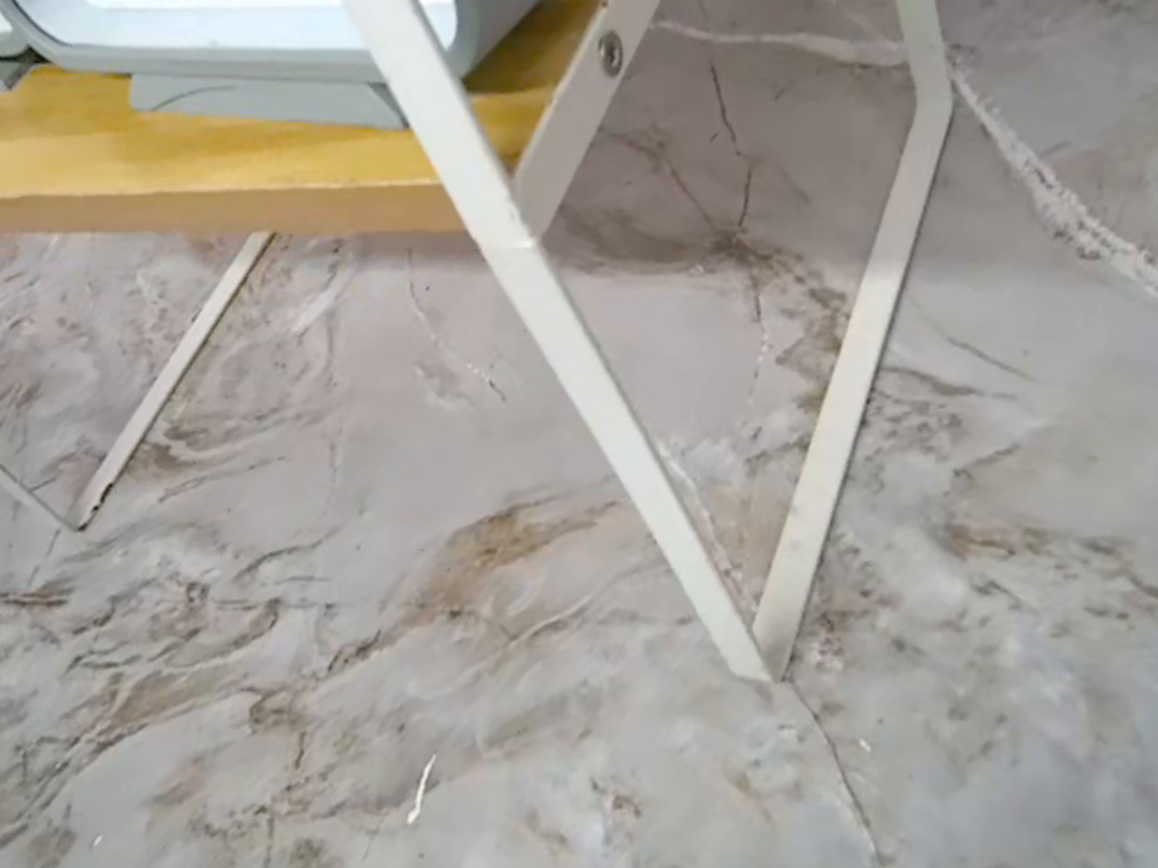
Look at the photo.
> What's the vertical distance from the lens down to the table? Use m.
It's 0.266 metres up.
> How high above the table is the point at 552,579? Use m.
It's 0.000 metres up.
